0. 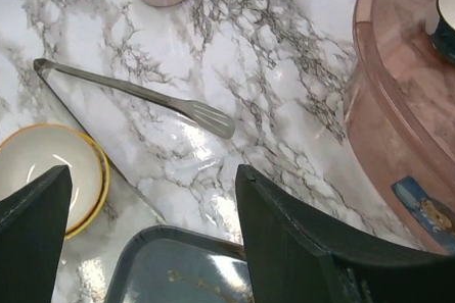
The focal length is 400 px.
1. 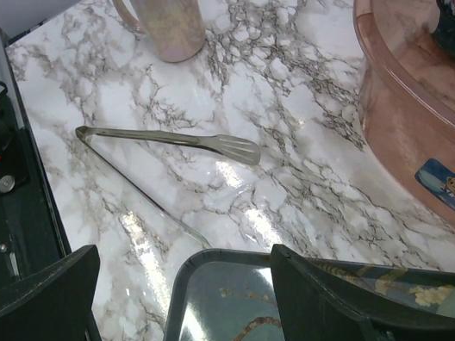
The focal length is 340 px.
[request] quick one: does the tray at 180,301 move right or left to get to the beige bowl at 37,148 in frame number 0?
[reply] Left.
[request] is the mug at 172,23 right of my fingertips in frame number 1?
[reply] No.
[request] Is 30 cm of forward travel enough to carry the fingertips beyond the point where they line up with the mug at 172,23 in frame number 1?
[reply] No.
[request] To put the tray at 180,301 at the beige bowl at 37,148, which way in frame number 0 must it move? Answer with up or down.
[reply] Up.
